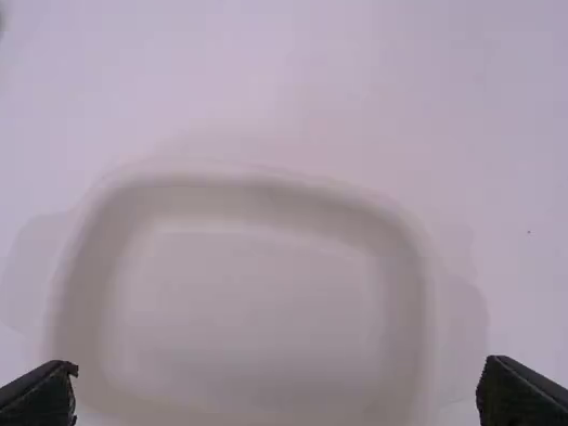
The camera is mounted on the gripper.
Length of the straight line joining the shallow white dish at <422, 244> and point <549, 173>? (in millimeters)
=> 134mm.
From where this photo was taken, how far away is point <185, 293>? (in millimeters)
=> 243mm.
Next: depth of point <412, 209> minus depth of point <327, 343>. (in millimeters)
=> 37mm.
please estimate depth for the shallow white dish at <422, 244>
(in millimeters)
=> 221mm.
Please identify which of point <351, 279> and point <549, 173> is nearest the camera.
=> Point <351, 279>.
